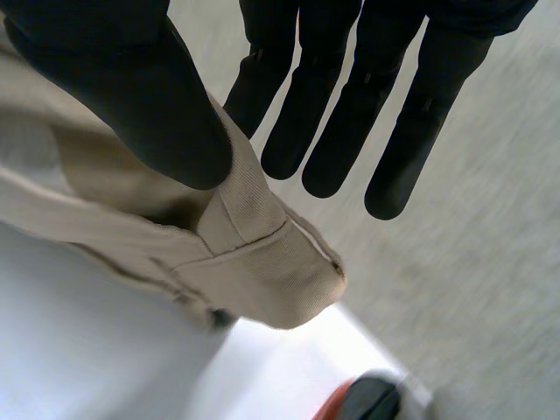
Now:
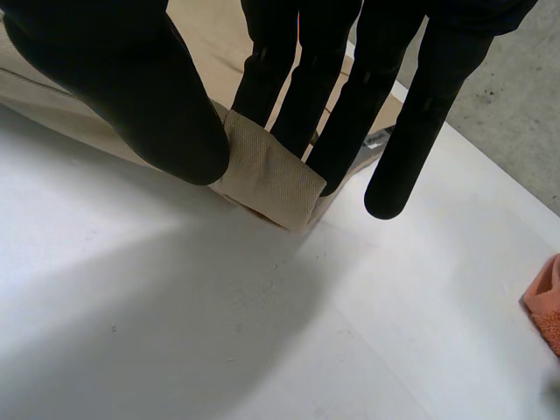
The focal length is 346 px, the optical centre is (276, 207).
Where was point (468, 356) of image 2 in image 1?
out of view
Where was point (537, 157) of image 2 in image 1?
[352, 281]
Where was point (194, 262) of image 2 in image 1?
out of view
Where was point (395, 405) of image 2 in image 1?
out of view
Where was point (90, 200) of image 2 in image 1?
out of view
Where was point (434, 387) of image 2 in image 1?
out of view
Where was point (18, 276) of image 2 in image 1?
out of view
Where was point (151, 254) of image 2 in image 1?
out of view
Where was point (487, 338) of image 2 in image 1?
out of view
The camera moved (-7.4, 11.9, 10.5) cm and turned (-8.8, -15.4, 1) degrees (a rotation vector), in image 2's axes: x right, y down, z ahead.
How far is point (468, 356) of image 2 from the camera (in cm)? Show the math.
Match in image 1: out of view, so can't triangulate
Depth by eye ~ 21.3 cm
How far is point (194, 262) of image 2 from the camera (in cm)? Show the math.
Match in image 1: out of view, so can't triangulate
Depth by eye ~ 16.2 cm
